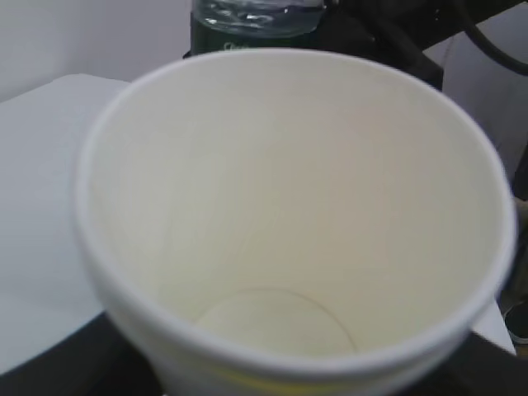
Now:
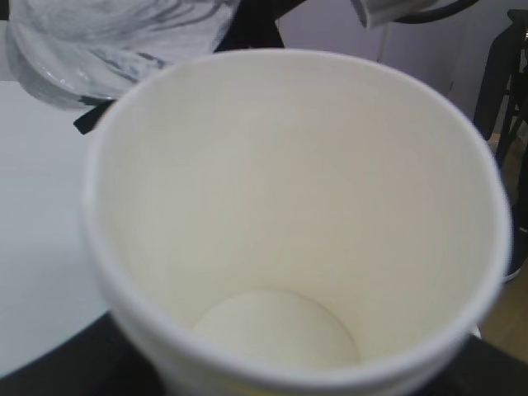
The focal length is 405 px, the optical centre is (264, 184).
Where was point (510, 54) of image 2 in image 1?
out of view
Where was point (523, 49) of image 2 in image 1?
out of view
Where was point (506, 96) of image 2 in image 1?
out of view
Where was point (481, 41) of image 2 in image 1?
out of view
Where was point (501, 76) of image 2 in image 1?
out of view
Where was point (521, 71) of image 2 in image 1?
out of view
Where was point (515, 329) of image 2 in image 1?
out of view
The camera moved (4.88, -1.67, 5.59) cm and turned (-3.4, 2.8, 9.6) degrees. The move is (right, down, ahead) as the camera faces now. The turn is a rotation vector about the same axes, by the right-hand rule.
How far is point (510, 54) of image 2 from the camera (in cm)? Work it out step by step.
In image 1: out of view, so can't triangulate
Depth by eye: about 99.6 cm
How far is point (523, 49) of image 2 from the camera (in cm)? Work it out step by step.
In image 1: out of view, so can't triangulate
Depth by eye: about 99.8 cm
